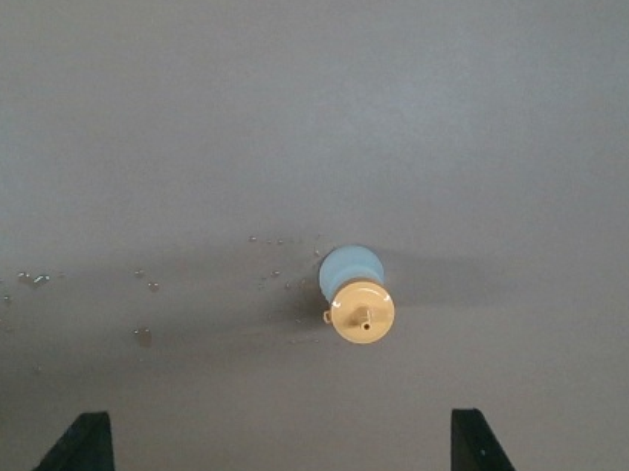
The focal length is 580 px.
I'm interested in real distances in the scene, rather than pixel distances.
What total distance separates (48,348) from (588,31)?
0.687 metres

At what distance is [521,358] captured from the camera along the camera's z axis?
2.120ft

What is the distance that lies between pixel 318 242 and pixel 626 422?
406 millimetres

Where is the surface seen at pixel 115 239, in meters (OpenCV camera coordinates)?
(-0.219, 0.004, 0.635)

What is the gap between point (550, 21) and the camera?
1.979ft

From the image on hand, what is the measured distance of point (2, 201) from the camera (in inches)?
24.84

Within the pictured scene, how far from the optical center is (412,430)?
2.155 ft

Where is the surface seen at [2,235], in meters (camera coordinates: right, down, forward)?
(-0.344, 0.000, 0.635)

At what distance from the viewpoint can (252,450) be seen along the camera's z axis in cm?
66.1

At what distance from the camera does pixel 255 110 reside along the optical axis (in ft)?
2.026

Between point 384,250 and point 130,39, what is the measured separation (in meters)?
0.357

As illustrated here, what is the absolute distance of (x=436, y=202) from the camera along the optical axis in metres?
0.627

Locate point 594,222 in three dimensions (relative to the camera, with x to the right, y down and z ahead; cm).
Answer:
(30.8, -1.5, 62.8)

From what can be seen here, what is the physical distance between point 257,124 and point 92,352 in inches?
12.37

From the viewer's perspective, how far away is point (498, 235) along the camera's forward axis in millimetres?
631

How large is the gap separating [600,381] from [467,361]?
0.152m

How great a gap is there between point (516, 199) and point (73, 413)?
549 millimetres

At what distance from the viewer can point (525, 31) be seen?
605 mm
